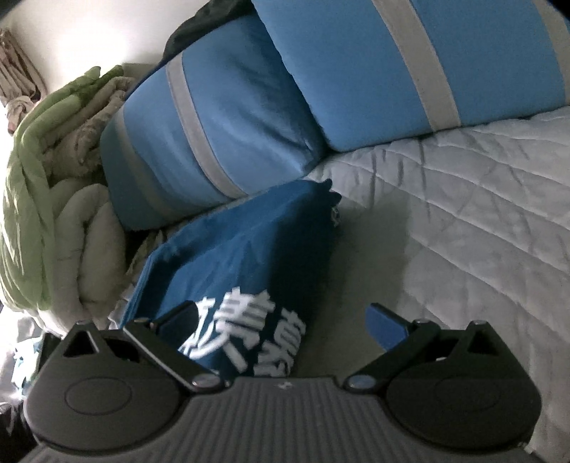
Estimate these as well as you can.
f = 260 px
Along the optical axis, pixel (283, 78) is offset behind pixel (449, 312) by 15.8 cm.
Of pixel (371, 234) and pixel (145, 149), the camera is farther from pixel (145, 149).
Measured from the camera, pixel (285, 127) is 35.7 cm away.
The distance between the lens and pixel (416, 78) is 22.4 cm.
Pixel (439, 212) has a depth from the camera of 24.2 cm.
